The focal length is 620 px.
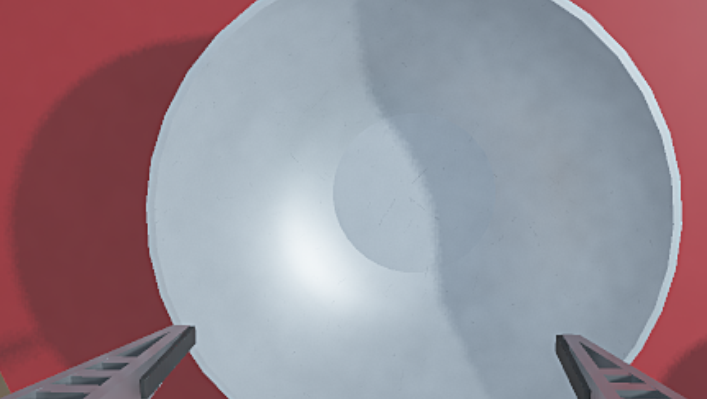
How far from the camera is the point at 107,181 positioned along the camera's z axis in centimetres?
31.9

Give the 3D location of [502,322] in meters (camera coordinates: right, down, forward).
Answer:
(0.071, 0.058, 0.289)

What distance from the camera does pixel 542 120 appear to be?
0.272m

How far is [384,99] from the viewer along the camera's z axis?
11.43 inches

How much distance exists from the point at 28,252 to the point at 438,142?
21.3cm

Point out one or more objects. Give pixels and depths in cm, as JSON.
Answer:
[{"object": "bowl", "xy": [412, 209], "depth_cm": 30.3}]

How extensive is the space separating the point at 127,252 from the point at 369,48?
16.1 centimetres

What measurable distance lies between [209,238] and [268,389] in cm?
6.8

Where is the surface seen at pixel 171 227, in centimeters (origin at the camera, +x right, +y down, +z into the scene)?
(-6.9, 1.1, 24.6)

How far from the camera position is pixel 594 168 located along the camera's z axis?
0.260 metres

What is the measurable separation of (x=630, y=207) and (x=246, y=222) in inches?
6.52

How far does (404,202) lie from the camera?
11.90 inches

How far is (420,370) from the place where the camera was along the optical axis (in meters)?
0.289

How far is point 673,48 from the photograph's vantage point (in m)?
0.279

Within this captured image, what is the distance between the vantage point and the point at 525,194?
29.1cm
